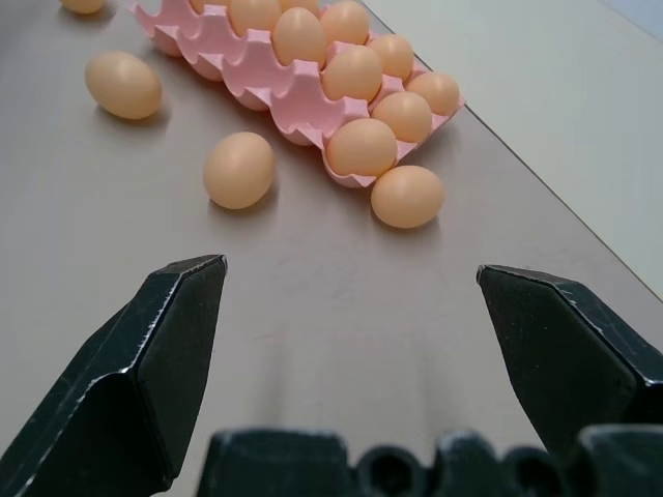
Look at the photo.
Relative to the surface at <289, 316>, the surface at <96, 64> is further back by 4 centimetres.
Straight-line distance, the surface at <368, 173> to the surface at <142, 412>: 20 centimetres.
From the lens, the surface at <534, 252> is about 27 centimetres away.
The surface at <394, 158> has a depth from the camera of 25 centimetres.
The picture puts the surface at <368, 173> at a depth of 24 centimetres.
